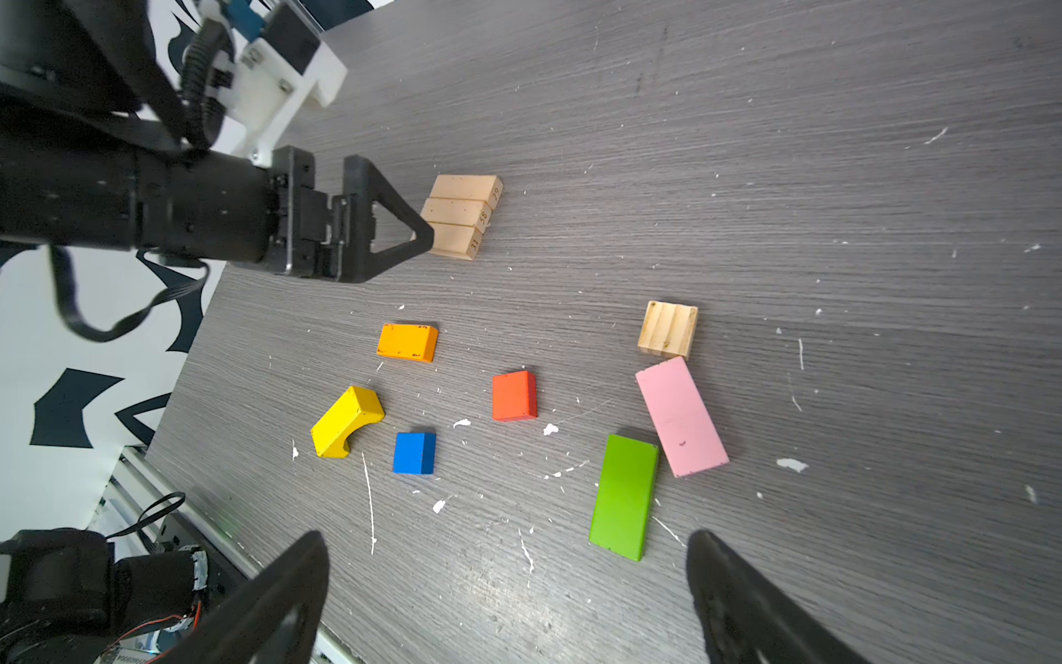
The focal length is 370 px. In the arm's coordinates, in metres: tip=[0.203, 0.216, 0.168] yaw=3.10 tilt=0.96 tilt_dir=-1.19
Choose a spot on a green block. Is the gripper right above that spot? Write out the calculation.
Green block: pixel (628, 468)
Where the gripper would land: (633, 514)
Gap right in the picture ≈ 0.000 m
Gap up in the picture ≈ 0.023 m
Picture right, in the arm's axes = (cos(yaw), sin(yaw)) = (cos(3.10), sin(3.10)) = (-0.999, 0.042)
Picture up, in the arm's axes = (-sin(yaw), cos(yaw)) = (-0.042, -0.999)
Move = gap right × picture right + gap up × picture up = 0.000 × (-0.999, 0.042) + 0.023 × (-0.042, -0.999) = (-0.001, -0.023) m
New position = tip + move = (0.203, 0.216) + (-0.001, -0.023) = (0.202, 0.193) m
Length of the move = √((-0.001)² + (-0.023)²) = 0.023 m
Lined up (within 0.02 m)? 0.023 ≥ 0.02, so no
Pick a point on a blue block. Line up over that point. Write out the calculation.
Blue block: pixel (415, 446)
Where the gripper would land: (633, 514)
Gap right in the picture ≈ -0.160 m
Gap up in the picture ≈ 0.044 m
Picture right, in the arm's axes = (cos(yaw), sin(yaw)) = (cos(3.10), sin(3.10)) = (-0.999, 0.042)
Picture up, in the arm's axes = (-sin(yaw), cos(yaw)) = (-0.042, -0.999)
Move = gap right × picture right + gap up × picture up = -0.160 × (-0.999, 0.042) + 0.044 × (-0.042, -0.999) = (0.158, -0.051) m
New position = tip + move = (0.203, 0.216) + (0.158, -0.051) = (0.361, 0.165) m
Length of the move = √(0.158² + (-0.051)²) = 0.166 m
Lined up before the move (within 0.02 m)? 0.166 ≥ 0.02, so no
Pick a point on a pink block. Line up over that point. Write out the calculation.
Pink block: pixel (683, 425)
Where the gripper would land: (633, 514)
Gap right in the picture ≈ 0.033 m
Gap up in the picture ≈ 0.044 m
Picture right, in the arm's axes = (cos(yaw), sin(yaw)) = (cos(3.10), sin(3.10)) = (-0.999, 0.042)
Picture up, in the arm's axes = (-sin(yaw), cos(yaw)) = (-0.042, -0.999)
Move = gap right × picture right + gap up × picture up = 0.033 × (-0.999, 0.042) + 0.044 × (-0.042, -0.999) = (-0.035, -0.043) m
New position = tip + move = (0.203, 0.216) + (-0.035, -0.043) = (0.168, 0.173) m
Length of the move = √((-0.035)² + (-0.043)²) = 0.055 m
Lined up before the move (within 0.02 m)? 0.055 ≥ 0.02, so no
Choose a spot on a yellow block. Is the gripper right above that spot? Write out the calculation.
Yellow block: pixel (355, 411)
Where the gripper would land: (633, 514)
Gap right in the picture ≈ -0.215 m
Gap up in the picture ≈ 0.073 m
Picture right, in the arm's axes = (cos(yaw), sin(yaw)) = (cos(3.10), sin(3.10)) = (-0.999, 0.042)
Picture up, in the arm's axes = (-sin(yaw), cos(yaw)) = (-0.042, -0.999)
Move = gap right × picture right + gap up × picture up = -0.215 × (-0.999, 0.042) + 0.073 × (-0.042, -0.999) = (0.212, -0.082) m
New position = tip + move = (0.203, 0.216) + (0.212, -0.082) = (0.415, 0.134) m
Length of the move = √(0.212² + (-0.082)²) = 0.227 m
Lined up (within 0.02 m)? 0.227 ≥ 0.02, so no
